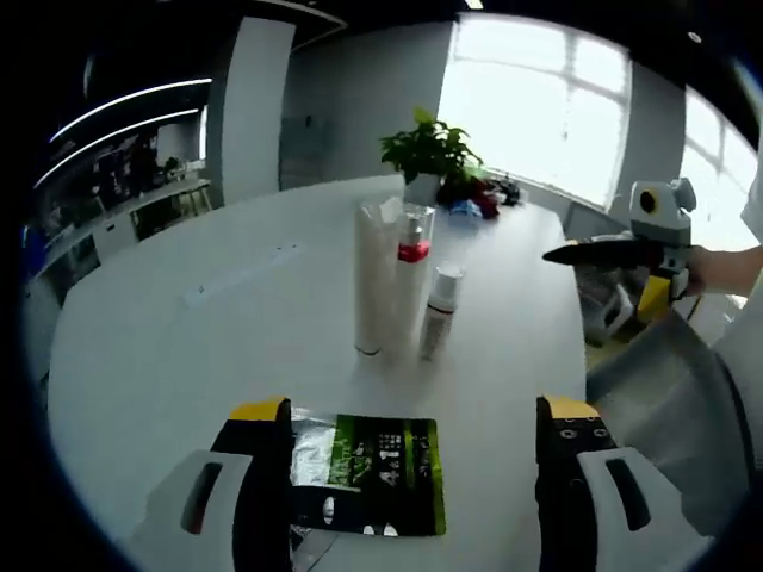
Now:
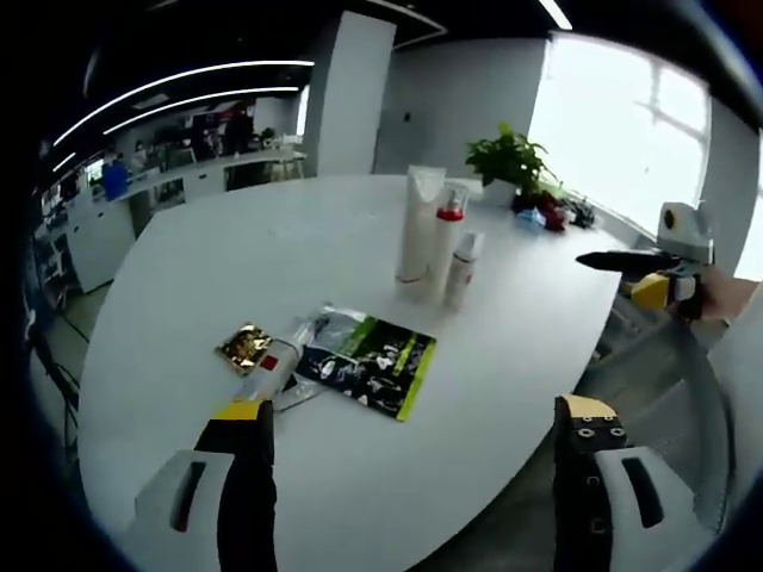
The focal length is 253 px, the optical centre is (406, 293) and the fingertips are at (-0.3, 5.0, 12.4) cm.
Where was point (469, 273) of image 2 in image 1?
[449, 323]
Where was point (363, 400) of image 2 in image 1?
[389, 533]
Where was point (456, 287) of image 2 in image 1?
[435, 342]
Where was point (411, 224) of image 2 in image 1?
[371, 277]
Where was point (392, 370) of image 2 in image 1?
[405, 481]
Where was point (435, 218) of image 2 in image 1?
[398, 260]
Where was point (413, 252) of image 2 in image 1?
[375, 312]
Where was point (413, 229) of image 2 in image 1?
[373, 283]
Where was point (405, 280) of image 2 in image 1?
[371, 352]
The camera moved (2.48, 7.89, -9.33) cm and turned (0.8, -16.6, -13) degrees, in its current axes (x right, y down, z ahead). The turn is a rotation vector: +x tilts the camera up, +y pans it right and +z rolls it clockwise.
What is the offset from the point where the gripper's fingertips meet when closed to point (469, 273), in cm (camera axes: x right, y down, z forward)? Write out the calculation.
In image 1: (449, 323)
Lens distortion: small
Without the rotation = (449, 323) rotated by (-0.8, 16.6, 13) degrees = (521, 348)
Disparity in y = 348 − 273 = 75 px
Pixels from centre = 348 − 293 = 55 px
Depth = (focal length × move down − pixels from centre × move ahead) / disparity = (253 × 7.89 − 55 × (-9.33)) / 75 = (1996.17 − (-513.15)) / 75 = 2509.32 / 75 = 33.5 cm
Right of the camera ≈ 8.5 cm
Down from the camera ≈ -2.7 cm
From the fingertips = (right, down, depth) − fingertips = (8.5, -2.7, 33.5) − (-0.3, 5.0, 12.4) = (8.8, -7.7, 21.1) cm
Is that point where the fingertips would close? no
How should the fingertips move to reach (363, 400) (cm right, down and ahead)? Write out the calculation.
In image 1: (389, 533)
Lens distortion: too large to triangulate
Estimated depth ≈ 22.2 cm
Right of the camera ≈ -4.2 cm
Down from the camera ≈ 10.2 cm
From the fingertips = (right, down, depth) − fingertips = (-4.2, 10.2, 22.2) − (-0.3, 5.0, 12.4) = (-3.9, 5.2, 9.8) cm
Is that point where the fingertips would close? no
